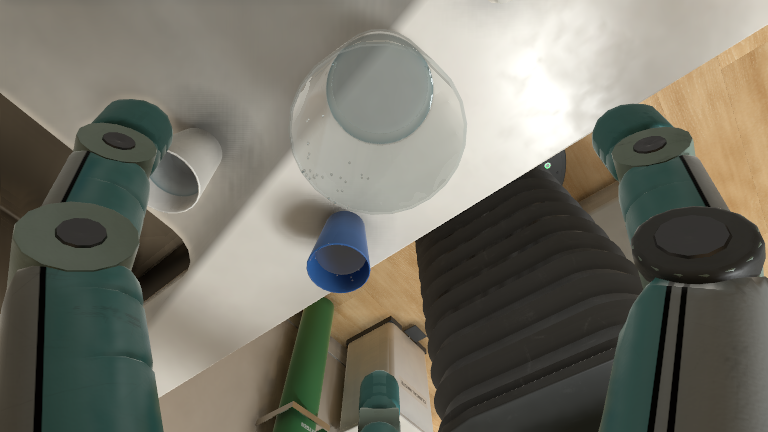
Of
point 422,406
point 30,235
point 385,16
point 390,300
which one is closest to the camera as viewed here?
point 30,235

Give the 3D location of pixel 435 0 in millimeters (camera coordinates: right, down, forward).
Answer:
(46, -191, 334)

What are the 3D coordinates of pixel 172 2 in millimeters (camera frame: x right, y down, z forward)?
(-188, -190, 335)

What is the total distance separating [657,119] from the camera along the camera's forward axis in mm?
98

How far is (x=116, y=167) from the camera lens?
0.272 feet

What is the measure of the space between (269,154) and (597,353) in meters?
0.390

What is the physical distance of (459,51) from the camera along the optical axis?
35.5 centimetres

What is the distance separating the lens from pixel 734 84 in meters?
1.251

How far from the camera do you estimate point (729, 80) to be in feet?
4.083

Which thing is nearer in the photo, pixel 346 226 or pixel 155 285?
pixel 346 226

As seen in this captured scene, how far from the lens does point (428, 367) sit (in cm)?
199.5

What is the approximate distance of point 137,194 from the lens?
8.4 cm

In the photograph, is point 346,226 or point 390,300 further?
point 390,300

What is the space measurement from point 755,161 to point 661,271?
1.888m

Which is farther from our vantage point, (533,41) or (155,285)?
(155,285)

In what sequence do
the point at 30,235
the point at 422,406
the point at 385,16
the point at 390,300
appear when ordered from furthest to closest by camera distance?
1. the point at 390,300
2. the point at 422,406
3. the point at 385,16
4. the point at 30,235

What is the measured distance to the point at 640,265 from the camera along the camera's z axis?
0.223 feet

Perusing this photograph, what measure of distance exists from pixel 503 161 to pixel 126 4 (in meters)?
0.390

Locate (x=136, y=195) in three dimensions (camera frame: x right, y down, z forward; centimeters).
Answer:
(-5.5, -0.5, 8.4)

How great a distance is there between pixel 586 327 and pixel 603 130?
1.174ft

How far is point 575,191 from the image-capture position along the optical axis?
4.778ft

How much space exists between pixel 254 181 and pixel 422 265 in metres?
0.367
